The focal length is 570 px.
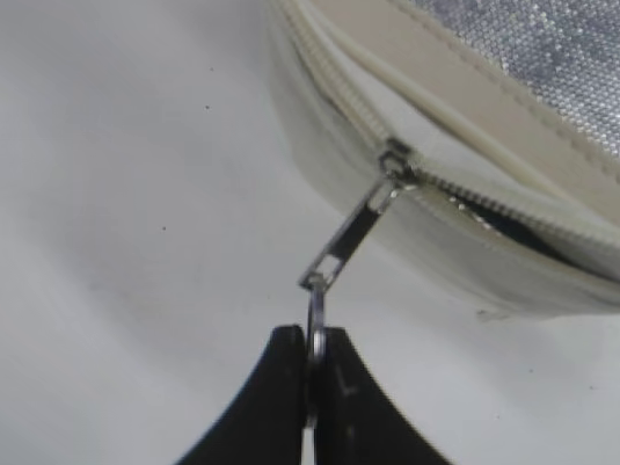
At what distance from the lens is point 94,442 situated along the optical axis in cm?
24.0

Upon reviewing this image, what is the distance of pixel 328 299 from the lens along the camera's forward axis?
24.9 cm

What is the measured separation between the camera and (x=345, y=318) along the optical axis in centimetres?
24.6

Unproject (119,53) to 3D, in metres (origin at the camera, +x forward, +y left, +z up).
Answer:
(0.272, 0.092, 0.086)

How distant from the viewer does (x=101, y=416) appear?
9.52 inches

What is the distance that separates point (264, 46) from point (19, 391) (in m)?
0.189

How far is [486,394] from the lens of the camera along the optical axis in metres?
0.239

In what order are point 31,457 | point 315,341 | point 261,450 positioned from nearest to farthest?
1. point 261,450
2. point 315,341
3. point 31,457

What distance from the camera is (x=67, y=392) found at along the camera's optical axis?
244mm

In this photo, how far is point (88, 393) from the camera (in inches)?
9.59

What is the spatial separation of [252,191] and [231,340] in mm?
66

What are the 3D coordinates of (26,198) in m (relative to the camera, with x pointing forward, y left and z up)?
(0.260, 0.130, 0.015)

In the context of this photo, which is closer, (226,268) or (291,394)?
(291,394)

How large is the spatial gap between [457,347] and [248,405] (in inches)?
6.80

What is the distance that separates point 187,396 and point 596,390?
16.8 centimetres

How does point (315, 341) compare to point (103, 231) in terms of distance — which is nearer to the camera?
point (315, 341)

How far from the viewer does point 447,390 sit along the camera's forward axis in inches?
9.45

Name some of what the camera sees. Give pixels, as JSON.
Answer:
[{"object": "zipper", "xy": [388, 164]}]
